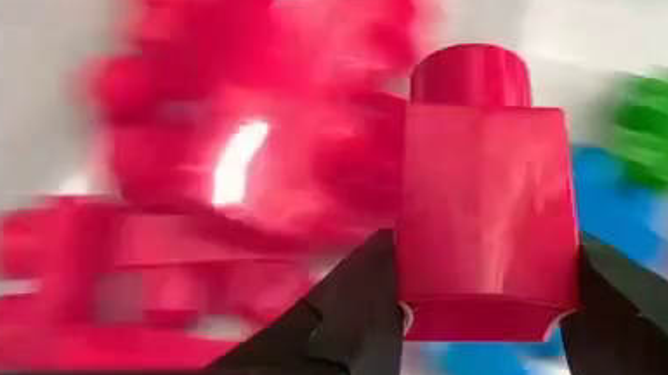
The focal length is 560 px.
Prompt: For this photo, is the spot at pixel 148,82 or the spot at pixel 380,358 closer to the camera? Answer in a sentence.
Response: The spot at pixel 380,358 sits closer.

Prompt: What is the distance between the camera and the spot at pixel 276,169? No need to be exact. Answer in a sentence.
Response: It's roughly 8 in from the lens.

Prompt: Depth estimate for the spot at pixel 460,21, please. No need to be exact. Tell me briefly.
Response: 12 in from the camera.

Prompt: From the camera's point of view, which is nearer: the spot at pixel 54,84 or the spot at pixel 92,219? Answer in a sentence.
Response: I'd say the spot at pixel 92,219.

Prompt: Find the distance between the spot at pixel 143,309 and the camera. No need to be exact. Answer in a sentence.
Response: I'd say 8 in.

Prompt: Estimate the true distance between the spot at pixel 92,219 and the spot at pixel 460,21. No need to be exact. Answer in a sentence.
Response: They're about 8 in apart.

